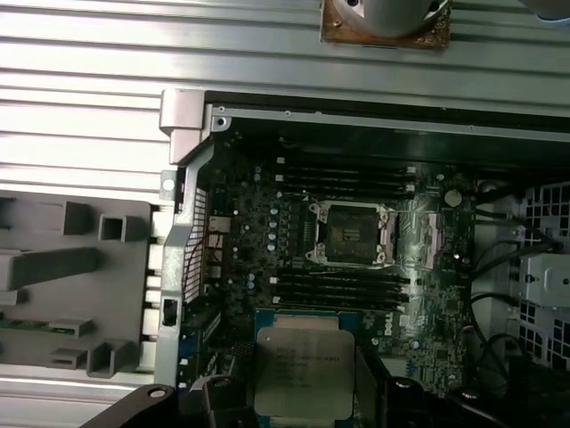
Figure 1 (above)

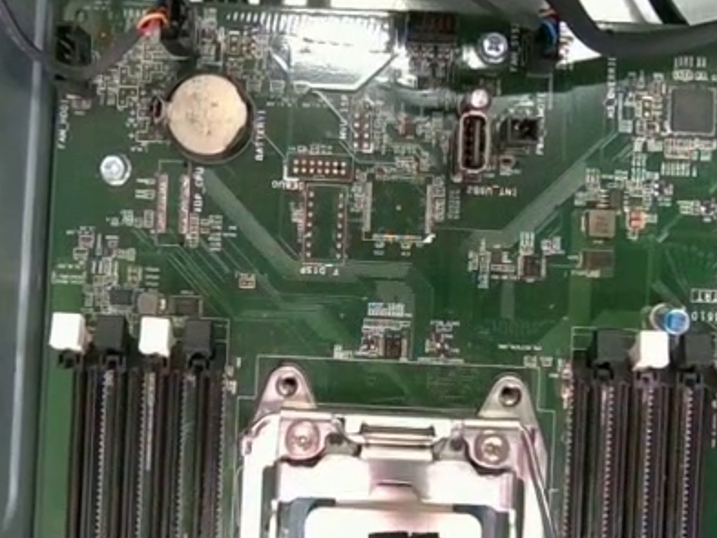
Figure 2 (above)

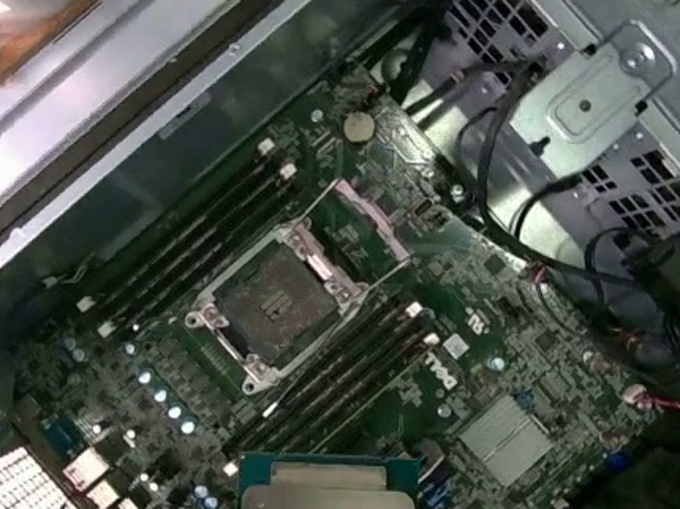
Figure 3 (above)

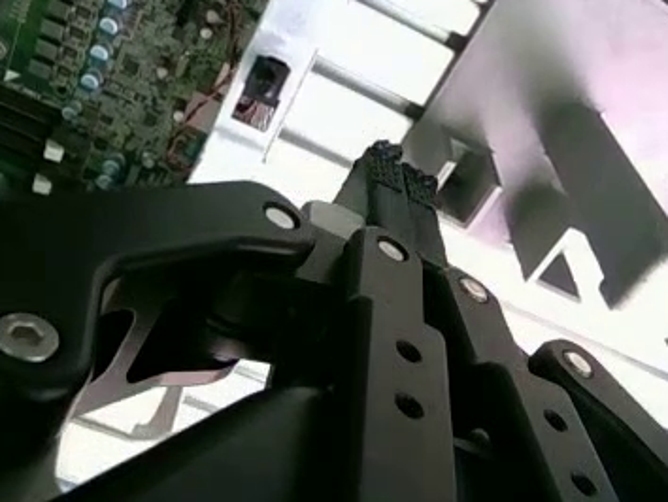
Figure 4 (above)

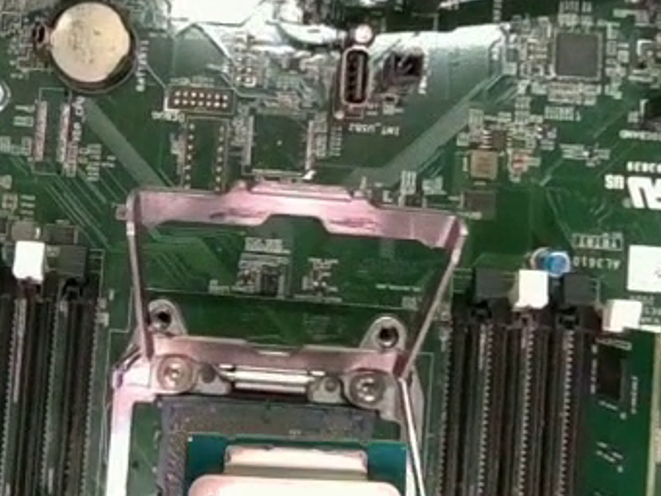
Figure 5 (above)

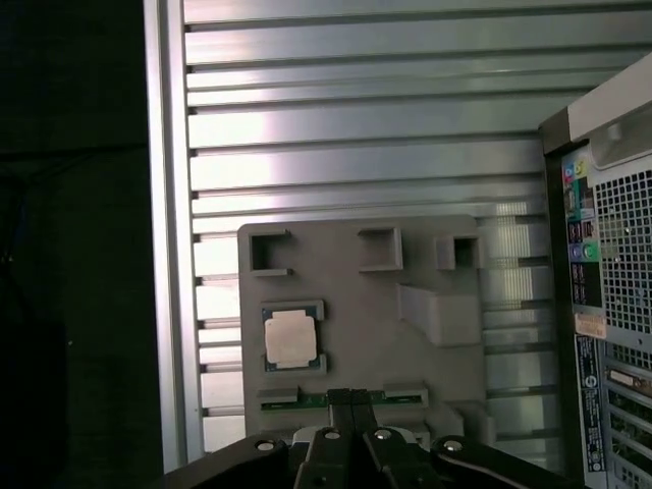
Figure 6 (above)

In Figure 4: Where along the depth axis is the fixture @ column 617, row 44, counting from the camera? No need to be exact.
approximately 35 cm

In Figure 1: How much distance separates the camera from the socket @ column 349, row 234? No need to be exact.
approximately 41 cm

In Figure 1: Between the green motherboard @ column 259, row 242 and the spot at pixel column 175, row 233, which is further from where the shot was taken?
the green motherboard @ column 259, row 242

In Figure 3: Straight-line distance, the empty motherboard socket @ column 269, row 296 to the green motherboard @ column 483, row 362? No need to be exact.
approximately 14 cm

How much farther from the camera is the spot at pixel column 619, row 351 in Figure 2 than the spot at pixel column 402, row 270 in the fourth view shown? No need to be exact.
5 cm

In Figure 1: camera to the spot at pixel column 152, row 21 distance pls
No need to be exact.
approximately 44 cm

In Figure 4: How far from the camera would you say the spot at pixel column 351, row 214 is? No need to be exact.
approximately 14 cm

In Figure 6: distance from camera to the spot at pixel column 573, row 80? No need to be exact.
approximately 38 cm

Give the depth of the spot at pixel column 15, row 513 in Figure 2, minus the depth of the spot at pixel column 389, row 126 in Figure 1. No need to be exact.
-9 cm

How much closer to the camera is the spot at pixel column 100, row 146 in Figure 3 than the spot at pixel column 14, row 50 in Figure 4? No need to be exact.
9 cm

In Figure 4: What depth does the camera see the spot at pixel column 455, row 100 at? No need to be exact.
approximately 37 cm

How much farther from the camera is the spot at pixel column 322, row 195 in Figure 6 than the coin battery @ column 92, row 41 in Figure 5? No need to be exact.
19 cm

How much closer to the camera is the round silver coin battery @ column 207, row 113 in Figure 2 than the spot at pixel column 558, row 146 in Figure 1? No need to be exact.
10 cm

